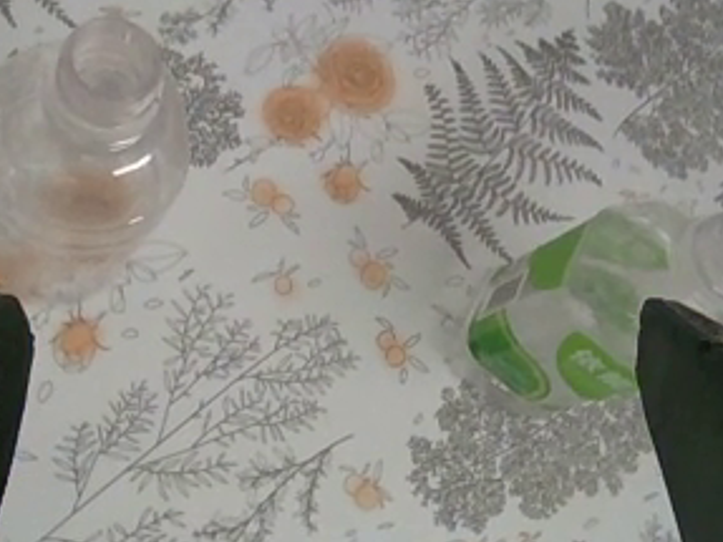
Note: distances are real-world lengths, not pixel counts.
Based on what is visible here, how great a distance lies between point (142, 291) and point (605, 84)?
279 millimetres

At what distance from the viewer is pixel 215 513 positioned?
39.1 cm

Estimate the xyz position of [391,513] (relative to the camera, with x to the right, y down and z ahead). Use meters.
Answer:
(0.012, 0.100, 0.420)

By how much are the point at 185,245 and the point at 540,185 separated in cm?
18.5

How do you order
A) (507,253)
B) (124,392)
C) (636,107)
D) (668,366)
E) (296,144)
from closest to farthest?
(668,366), (124,392), (296,144), (507,253), (636,107)

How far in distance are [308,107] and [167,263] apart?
10.3 cm

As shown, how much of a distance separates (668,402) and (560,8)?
17.19 inches

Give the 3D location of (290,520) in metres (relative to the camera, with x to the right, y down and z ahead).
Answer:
(-0.029, 0.099, 0.402)

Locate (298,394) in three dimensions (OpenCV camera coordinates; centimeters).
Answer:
(-2.7, 5.1, 41.8)

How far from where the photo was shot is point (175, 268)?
411 mm

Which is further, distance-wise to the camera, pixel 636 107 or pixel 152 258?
pixel 636 107

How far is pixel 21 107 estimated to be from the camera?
27.4 cm

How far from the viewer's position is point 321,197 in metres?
0.45

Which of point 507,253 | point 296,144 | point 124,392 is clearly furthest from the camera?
point 507,253

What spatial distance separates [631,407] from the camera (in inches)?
18.94

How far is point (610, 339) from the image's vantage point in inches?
14.20

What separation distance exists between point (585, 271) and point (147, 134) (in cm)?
16.8

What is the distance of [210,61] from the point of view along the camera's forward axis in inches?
17.41

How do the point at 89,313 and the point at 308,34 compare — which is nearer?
the point at 89,313

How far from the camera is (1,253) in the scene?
1.264 ft

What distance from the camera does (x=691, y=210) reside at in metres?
0.53

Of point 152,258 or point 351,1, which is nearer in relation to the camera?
point 152,258

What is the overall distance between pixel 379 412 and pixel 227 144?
0.13 m
